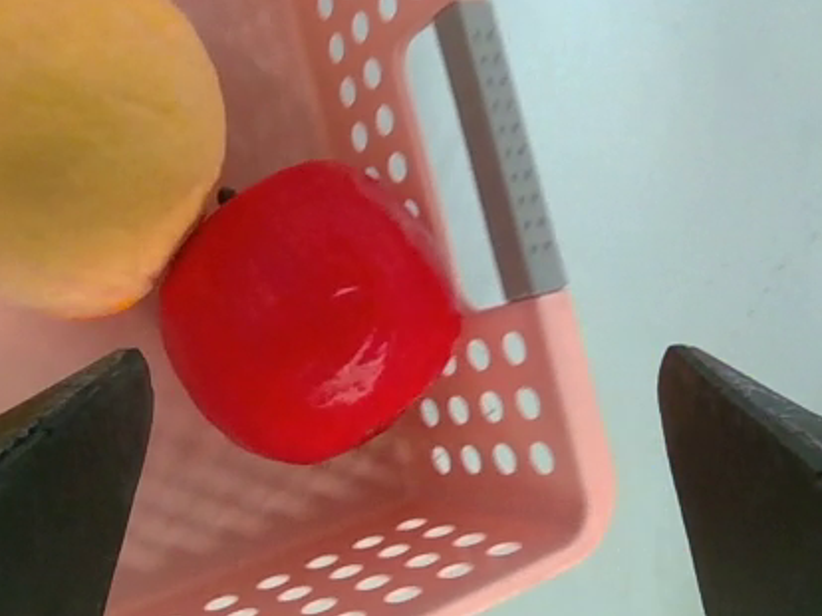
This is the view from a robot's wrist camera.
Is the red fruit located at <310, 307> too big across to fit between gripper fingers set to 0.09 m? Return a boolean.
False
How do I get the orange-yellow fruit located at <52, 108> to the location of the red fruit located at <310, 307>? Answer in camera directions: left/right, up/down, forward/back.
0.053 m to the right; 0.044 m down; 0.018 m forward.
